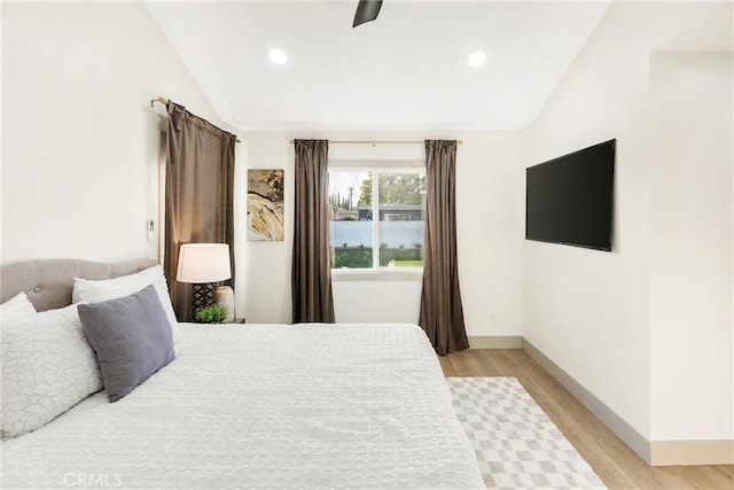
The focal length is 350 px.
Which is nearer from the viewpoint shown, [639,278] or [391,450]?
[391,450]

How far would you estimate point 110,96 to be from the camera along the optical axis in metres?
2.08

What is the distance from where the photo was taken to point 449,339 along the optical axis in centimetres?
371

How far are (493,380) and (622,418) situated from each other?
976 millimetres

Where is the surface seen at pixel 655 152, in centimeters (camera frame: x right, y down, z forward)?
(163, -52, 199)

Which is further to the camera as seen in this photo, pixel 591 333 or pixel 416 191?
pixel 416 191

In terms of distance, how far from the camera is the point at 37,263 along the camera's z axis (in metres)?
1.57

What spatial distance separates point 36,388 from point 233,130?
3066 millimetres

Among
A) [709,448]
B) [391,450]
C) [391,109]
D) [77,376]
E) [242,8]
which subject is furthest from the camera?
[391,109]

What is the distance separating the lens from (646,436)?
2.03 meters

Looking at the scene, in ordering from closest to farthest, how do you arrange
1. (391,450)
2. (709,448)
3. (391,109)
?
(391,450) < (709,448) < (391,109)

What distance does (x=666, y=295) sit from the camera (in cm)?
199

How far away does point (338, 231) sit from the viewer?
3.95 m

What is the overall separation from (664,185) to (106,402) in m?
2.89

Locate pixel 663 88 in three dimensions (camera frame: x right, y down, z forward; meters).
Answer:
(1.68, -0.88, 2.00)

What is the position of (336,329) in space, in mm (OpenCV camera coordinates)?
(-195, 543, 2258)

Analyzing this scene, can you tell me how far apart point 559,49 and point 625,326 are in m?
2.09

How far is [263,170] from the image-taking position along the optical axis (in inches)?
149

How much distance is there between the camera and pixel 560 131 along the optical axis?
303cm

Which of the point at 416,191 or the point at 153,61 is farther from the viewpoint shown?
the point at 416,191

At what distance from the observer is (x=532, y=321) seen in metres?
3.61

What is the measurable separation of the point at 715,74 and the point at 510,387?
8.04ft

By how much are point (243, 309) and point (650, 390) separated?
347cm
